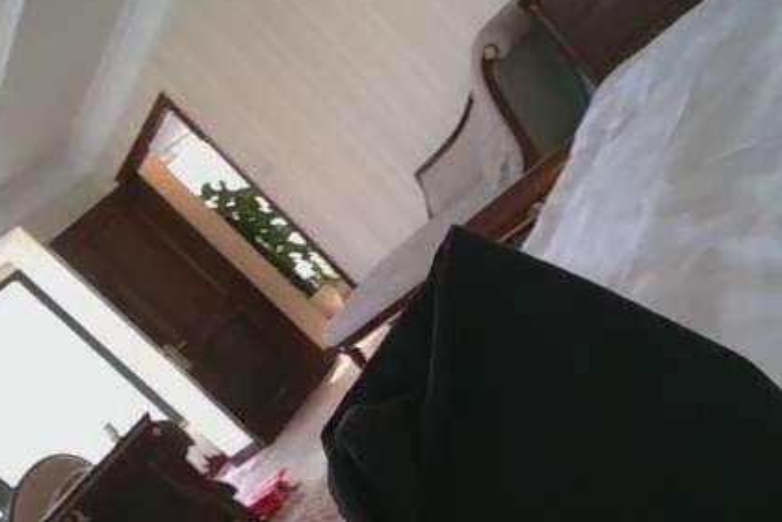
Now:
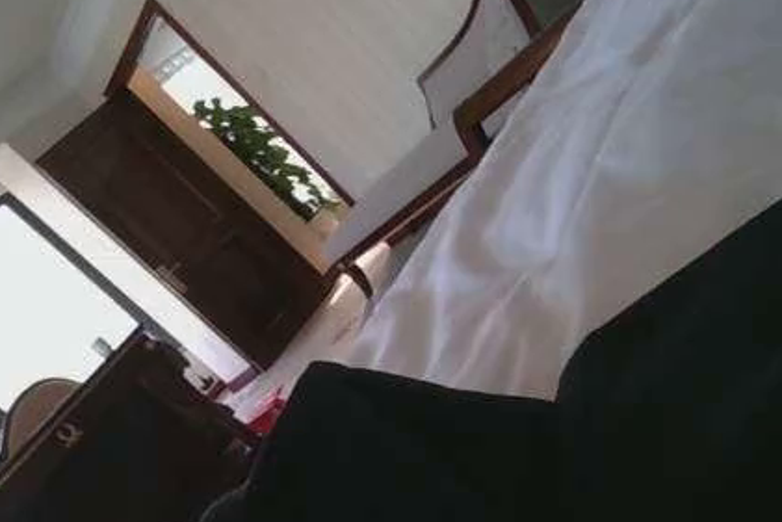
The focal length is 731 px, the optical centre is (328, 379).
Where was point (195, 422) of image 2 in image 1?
[199, 504]
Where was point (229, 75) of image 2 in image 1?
[234, 161]
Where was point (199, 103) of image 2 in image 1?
[206, 185]
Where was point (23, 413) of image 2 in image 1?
[30, 491]
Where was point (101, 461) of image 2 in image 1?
out of view
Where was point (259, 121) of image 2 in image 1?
[262, 202]
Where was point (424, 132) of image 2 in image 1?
[422, 222]
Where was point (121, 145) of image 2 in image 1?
[130, 227]
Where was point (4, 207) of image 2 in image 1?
[15, 283]
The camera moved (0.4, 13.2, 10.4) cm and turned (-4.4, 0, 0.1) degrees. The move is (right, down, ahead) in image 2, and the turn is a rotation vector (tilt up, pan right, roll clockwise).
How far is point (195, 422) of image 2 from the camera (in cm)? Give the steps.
In image 1: (199, 504)
Lens distortion: small
With the camera's turn undone = (199, 504) rotated by (4.4, 0, -0.1) degrees = (200, 447)
Shift in y = 447 − 422 = 25 px
Pixels from centre = 447 − 379 = 68 px
Depth = (focal length × move down − pixels from centre × move ahead) / shift = (731 × 13.2 − 68 × 10.4) / 25 = (9649.2 − 707.2) / 25 = 8942 / 25 = 357.7 cm
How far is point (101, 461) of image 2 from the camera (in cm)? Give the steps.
In image 1: out of view, so can't triangulate
Estimated depth ≈ 307.6 cm
